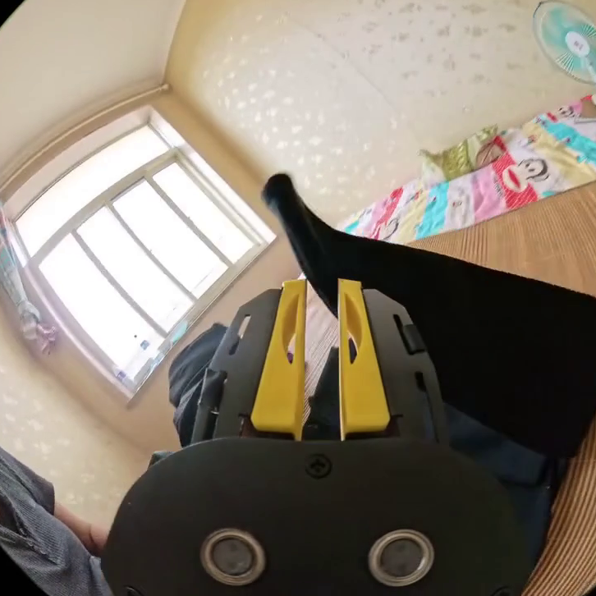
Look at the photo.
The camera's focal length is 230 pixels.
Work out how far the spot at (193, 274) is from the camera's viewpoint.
Its depth is about 183.4 cm.
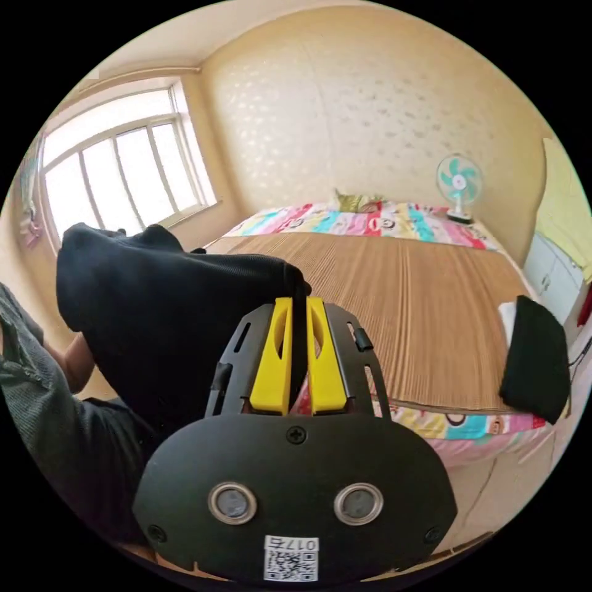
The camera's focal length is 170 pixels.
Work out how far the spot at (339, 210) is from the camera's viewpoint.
Its depth is about 128.4 cm.
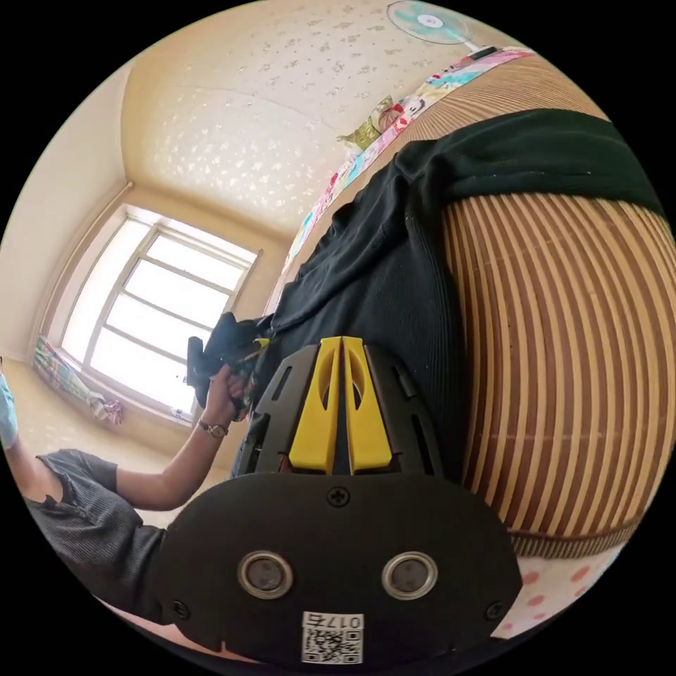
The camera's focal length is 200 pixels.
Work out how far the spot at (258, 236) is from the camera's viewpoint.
Its depth is about 187.1 cm.
